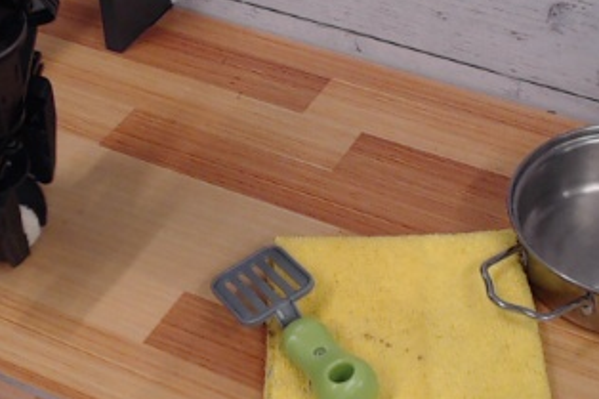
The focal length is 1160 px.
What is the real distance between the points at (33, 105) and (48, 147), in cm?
2.5
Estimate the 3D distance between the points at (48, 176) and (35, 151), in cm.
1.6
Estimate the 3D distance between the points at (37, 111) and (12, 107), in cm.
3.5
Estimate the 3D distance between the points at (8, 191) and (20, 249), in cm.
3.7
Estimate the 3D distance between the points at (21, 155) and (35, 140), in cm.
1.3
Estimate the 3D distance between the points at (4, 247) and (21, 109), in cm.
5.4
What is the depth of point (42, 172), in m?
0.499
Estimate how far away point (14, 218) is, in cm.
44.5
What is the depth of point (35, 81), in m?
0.466
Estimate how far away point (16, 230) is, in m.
0.451
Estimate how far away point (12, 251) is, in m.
0.455
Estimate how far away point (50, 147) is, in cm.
48.8
